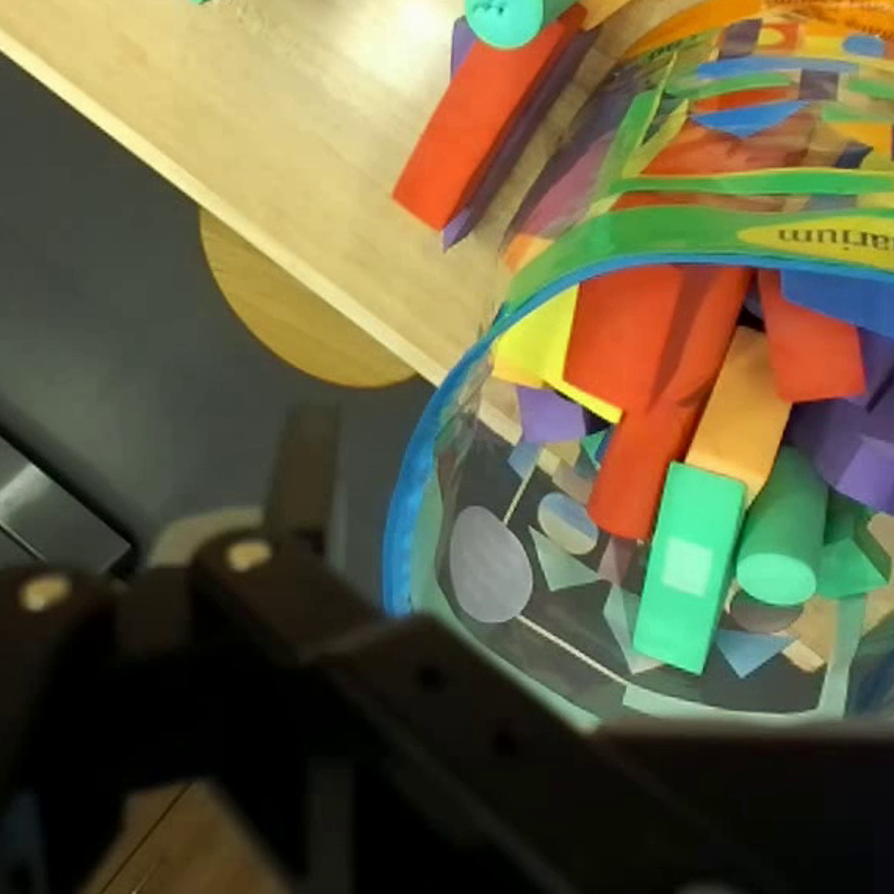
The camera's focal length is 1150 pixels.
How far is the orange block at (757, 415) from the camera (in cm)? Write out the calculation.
True size ≈ 3.8 cm
Edges: (709, 395), (784, 427)
Size in pixels = √((784 - 709)² + (427 - 395)²) = 82 px
Distance from the camera = focal length · true size / size in pixels = 1150 · 3.8 / 82 = 53.3 cm
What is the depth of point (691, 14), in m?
0.592
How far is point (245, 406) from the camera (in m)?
2.436
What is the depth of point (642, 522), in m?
0.581
